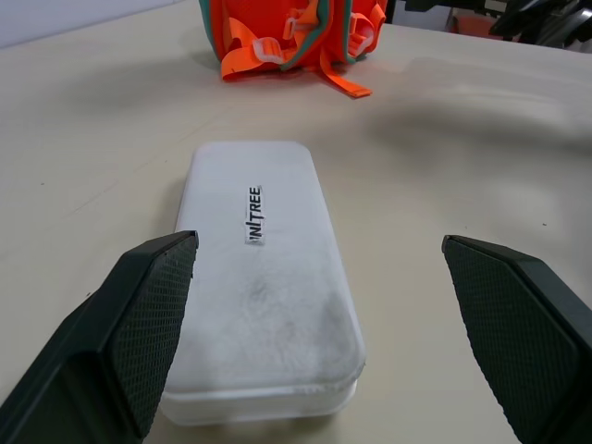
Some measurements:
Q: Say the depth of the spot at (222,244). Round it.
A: 16cm.
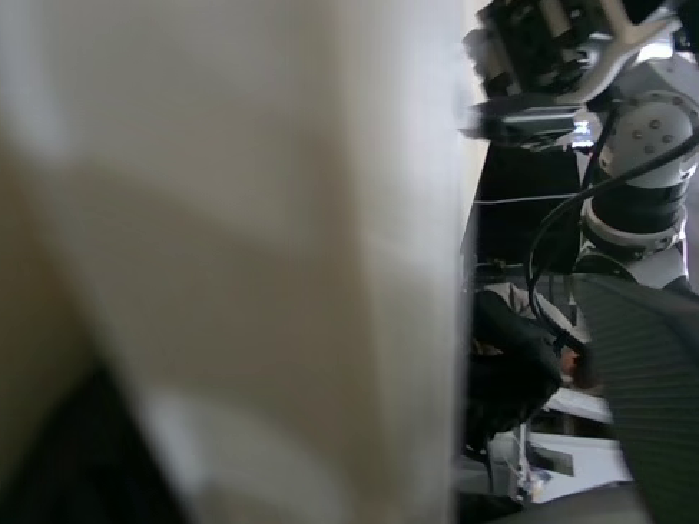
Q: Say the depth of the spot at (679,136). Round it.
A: 30cm.
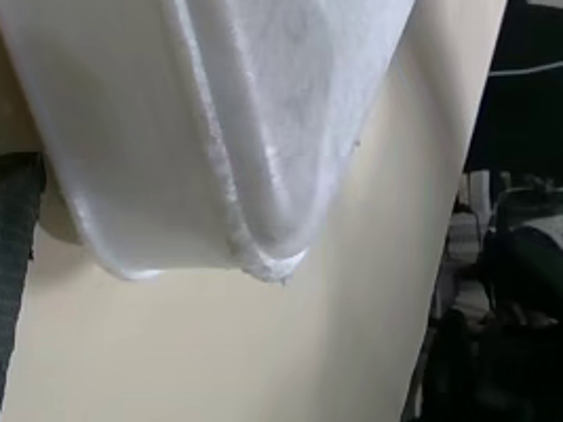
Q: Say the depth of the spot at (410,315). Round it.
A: 27cm.
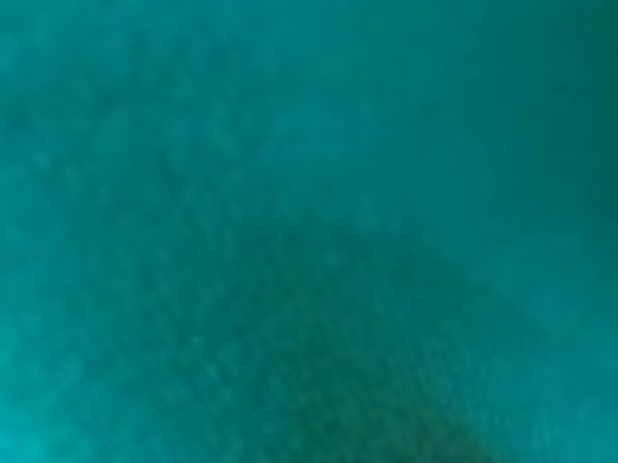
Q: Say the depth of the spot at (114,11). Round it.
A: 5cm.
